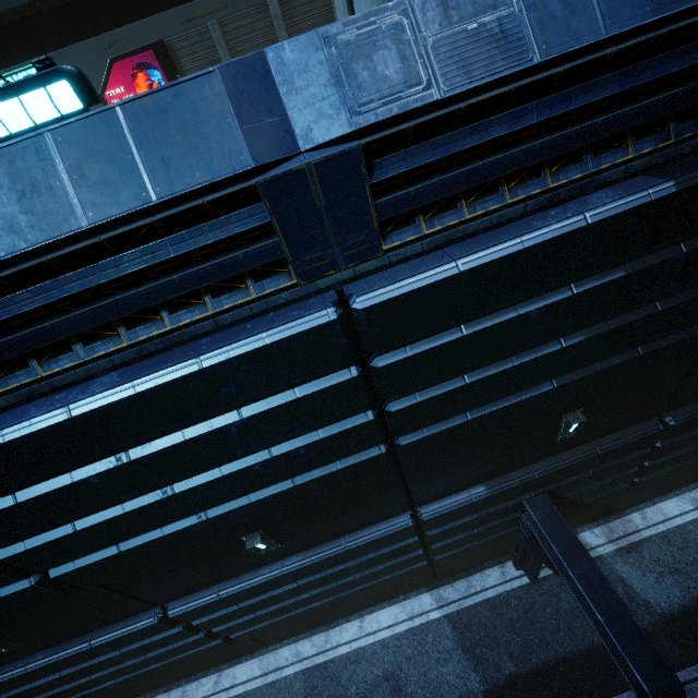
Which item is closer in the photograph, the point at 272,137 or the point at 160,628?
the point at 272,137

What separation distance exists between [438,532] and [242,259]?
25.9 feet

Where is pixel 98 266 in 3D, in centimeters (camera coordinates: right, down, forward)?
(-241, -79, 336)

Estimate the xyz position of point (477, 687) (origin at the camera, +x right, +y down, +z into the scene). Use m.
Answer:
(3.59, 9.49, 9.78)

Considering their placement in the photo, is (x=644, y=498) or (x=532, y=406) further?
(x=644, y=498)

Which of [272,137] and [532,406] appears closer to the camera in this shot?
[272,137]

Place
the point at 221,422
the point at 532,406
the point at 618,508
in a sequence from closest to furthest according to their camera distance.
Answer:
the point at 221,422 < the point at 532,406 < the point at 618,508

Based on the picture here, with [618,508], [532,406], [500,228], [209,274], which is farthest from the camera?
[618,508]

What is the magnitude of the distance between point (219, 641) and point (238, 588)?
136 inches

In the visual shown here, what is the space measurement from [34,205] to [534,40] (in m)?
4.77

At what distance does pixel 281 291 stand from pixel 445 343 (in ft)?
6.96

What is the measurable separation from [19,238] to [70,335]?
997mm

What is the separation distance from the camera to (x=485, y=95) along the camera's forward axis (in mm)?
3215

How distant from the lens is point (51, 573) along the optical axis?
559 cm

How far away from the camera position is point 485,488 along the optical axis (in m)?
7.81

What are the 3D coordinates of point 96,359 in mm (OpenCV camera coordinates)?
(-2875, 118, 3975)

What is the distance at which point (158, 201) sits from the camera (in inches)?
124

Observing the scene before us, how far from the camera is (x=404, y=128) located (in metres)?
3.19

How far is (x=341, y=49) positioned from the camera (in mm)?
3133

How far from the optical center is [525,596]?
10914mm

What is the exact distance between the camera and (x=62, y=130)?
3.09 m

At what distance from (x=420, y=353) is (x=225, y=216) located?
2718mm

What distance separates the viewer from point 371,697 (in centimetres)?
1019
